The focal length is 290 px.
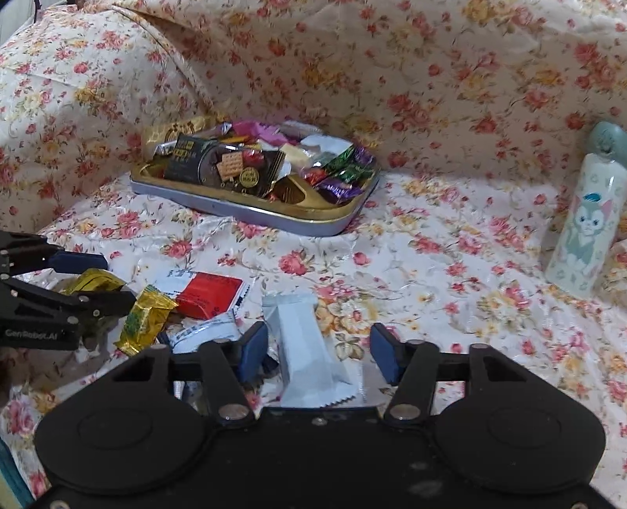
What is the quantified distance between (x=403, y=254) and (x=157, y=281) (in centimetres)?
20.8

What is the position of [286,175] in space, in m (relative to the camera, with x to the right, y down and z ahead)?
(-0.033, -0.077, 0.273)

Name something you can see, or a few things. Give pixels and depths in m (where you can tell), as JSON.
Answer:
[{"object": "tin", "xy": [274, 219], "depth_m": 0.248}, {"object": "white packet", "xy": [304, 345]}]

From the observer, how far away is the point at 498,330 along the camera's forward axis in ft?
0.615

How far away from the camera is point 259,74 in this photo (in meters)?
0.366

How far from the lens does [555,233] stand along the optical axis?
0.917 ft

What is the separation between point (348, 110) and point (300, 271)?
0.801 feet

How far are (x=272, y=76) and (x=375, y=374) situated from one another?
1.302 feet

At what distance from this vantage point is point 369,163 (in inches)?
13.06

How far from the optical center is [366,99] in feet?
1.066

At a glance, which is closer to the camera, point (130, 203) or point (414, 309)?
point (414, 309)

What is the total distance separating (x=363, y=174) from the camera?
30.4cm

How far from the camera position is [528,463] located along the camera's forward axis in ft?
0.108

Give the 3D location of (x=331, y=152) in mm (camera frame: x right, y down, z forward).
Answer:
(10, -107, 290)

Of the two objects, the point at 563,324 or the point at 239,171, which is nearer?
the point at 563,324

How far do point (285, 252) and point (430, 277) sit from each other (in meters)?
0.123

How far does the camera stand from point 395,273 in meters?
0.231

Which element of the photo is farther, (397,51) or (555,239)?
(555,239)
